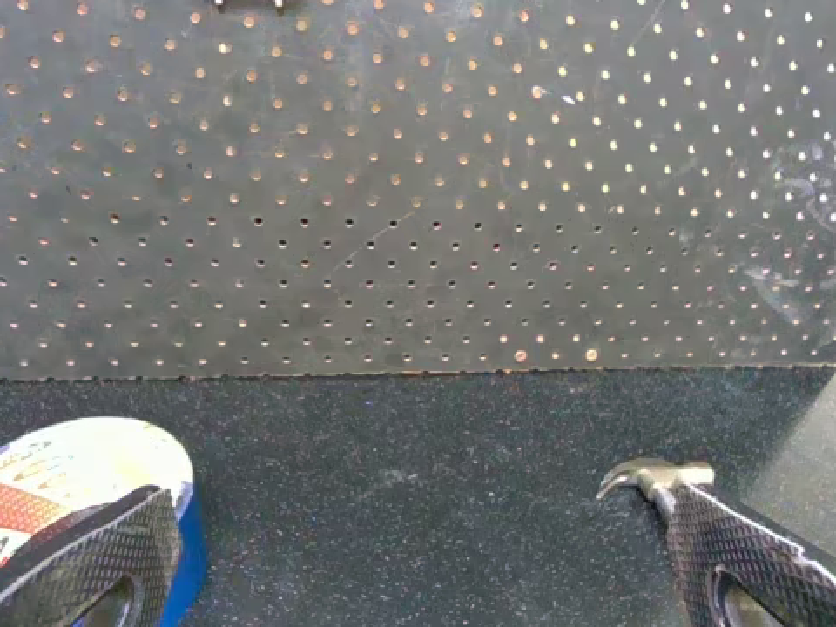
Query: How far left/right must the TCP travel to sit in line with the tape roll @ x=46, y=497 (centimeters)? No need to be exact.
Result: Left: 17 cm
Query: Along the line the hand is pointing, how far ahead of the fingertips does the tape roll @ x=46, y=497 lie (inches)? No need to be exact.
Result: 4 in
